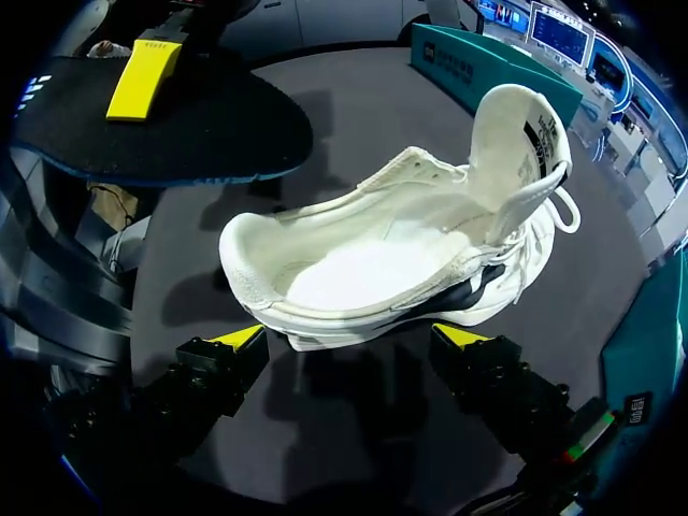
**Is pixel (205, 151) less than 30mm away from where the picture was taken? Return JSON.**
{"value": false}

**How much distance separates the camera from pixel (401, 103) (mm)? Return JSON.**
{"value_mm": 356}

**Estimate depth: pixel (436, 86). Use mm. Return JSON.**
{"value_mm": 400}

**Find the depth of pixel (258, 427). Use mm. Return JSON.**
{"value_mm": 147}

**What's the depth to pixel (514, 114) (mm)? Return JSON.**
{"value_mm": 71}

